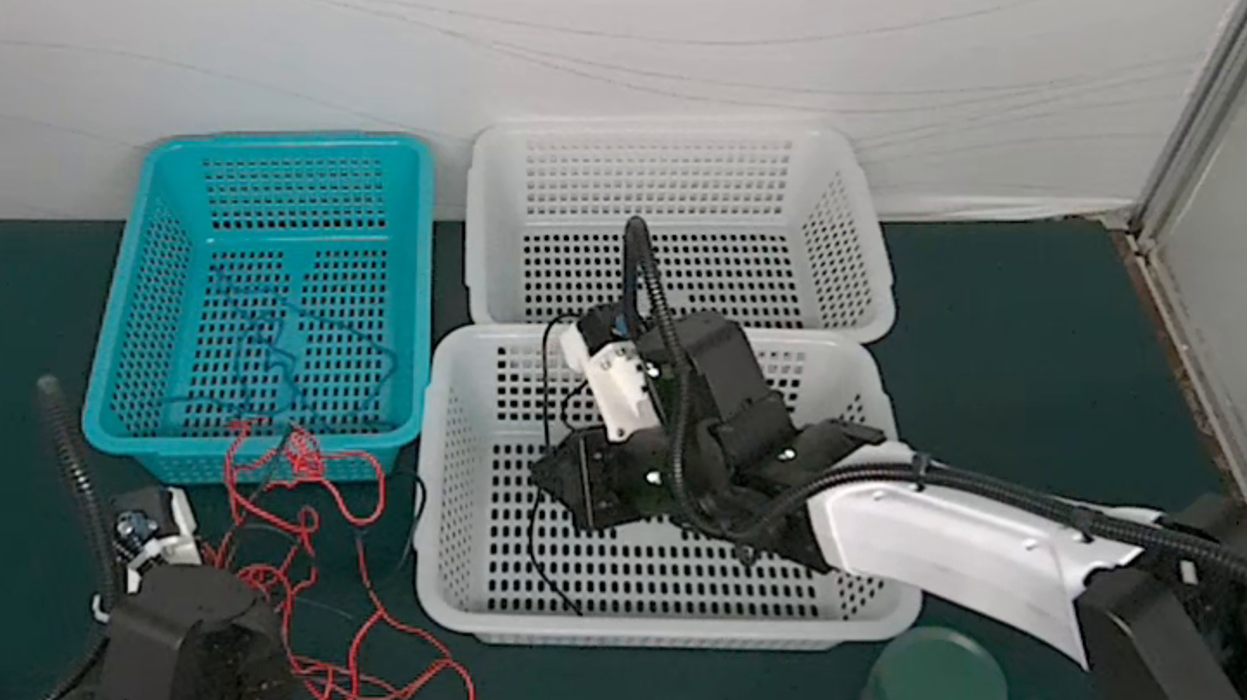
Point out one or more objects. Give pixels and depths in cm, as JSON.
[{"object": "blue cable in basket", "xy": [310, 358], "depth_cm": 113.4}]
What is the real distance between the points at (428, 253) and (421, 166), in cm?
11.4
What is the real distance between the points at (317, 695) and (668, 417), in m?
0.290
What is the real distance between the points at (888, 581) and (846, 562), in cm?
2.8
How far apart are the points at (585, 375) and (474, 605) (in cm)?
22.2
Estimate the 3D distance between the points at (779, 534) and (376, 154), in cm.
62.0
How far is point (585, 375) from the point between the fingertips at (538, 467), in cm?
10.3
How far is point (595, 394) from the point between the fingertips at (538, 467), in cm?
10.3
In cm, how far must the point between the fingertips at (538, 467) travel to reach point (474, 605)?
12.5
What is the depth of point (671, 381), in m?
0.749
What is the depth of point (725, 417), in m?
0.737
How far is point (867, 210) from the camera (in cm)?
112.9
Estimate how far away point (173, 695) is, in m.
0.603
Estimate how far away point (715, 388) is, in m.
0.734
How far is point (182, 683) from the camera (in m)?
0.607
